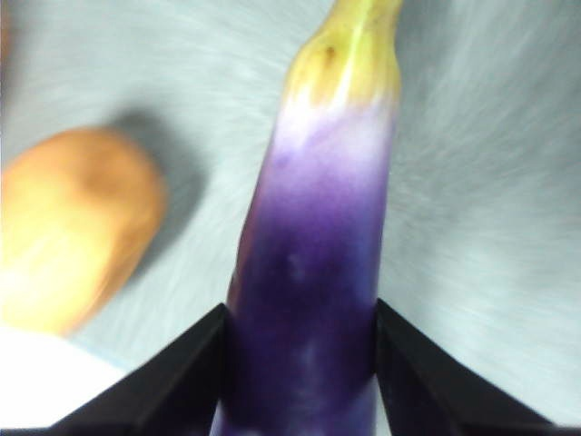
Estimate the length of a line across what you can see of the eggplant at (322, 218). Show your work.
True size ≈ 3.5 cm
Opposite edges: (247, 213), (382, 223)
Size in the image = √((382 − 247)² + (223 − 213)²) = 135 px
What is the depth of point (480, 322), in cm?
17.3
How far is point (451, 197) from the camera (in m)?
0.16
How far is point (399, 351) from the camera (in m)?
0.09
